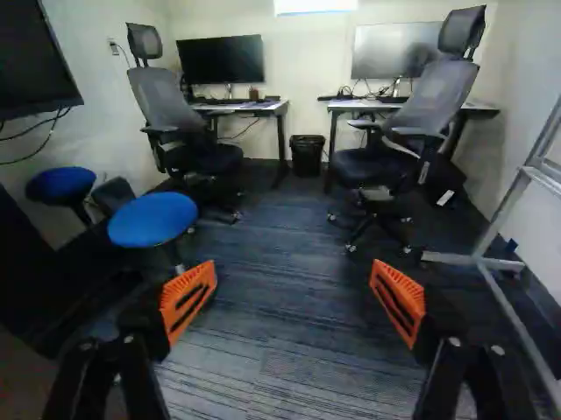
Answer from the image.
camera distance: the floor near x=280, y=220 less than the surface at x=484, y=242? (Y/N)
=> N
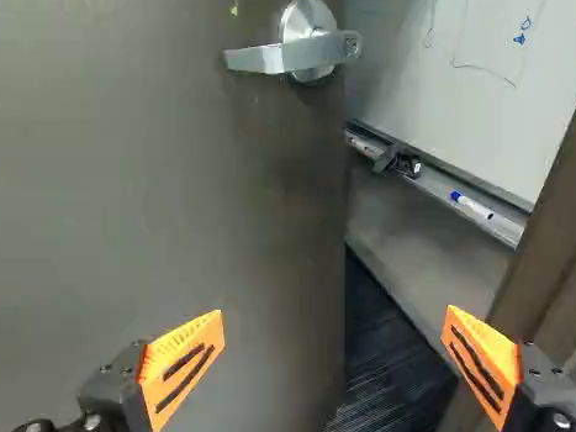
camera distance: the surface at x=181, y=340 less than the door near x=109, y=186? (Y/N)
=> Y
